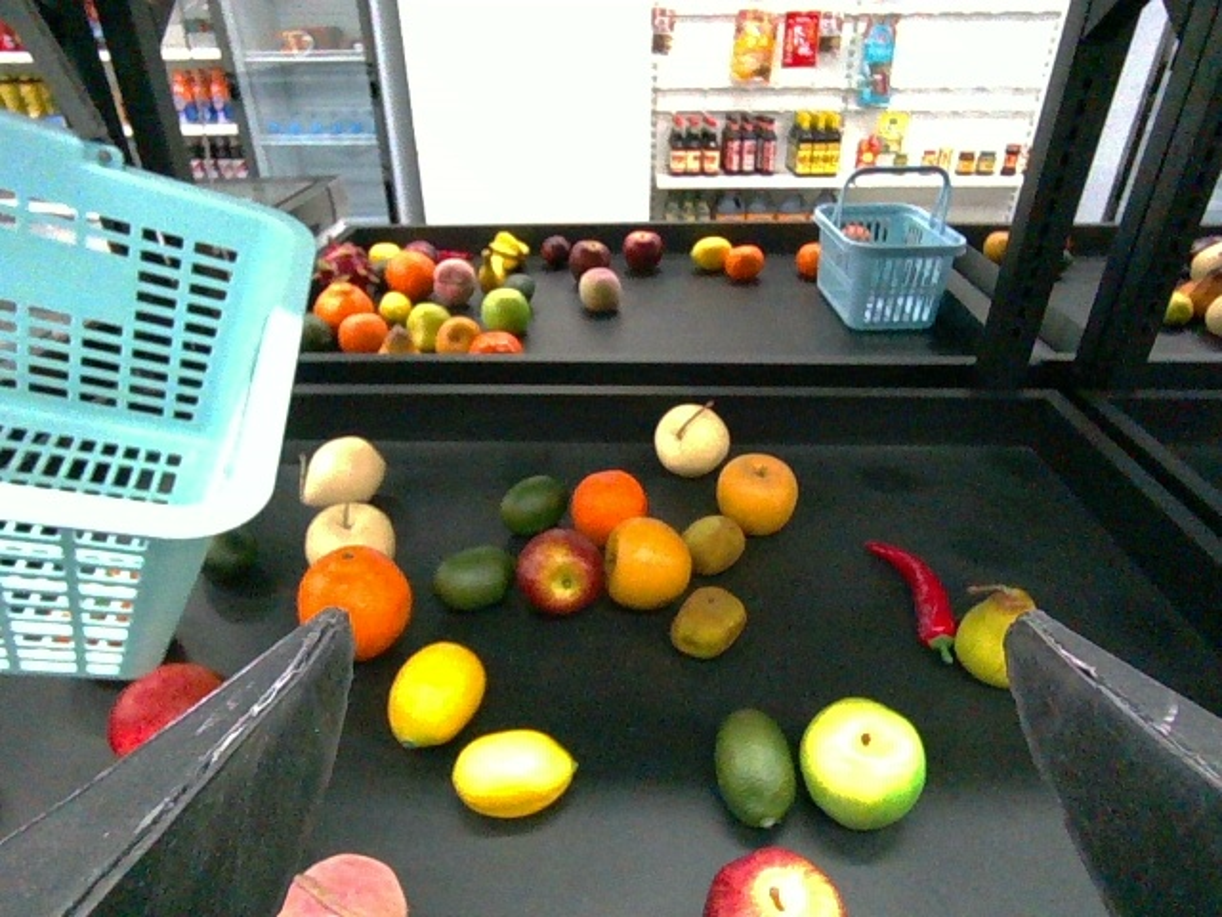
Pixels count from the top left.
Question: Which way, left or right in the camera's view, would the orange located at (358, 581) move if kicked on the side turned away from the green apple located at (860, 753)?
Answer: right

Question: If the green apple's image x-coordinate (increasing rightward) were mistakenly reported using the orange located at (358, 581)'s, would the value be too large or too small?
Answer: too small

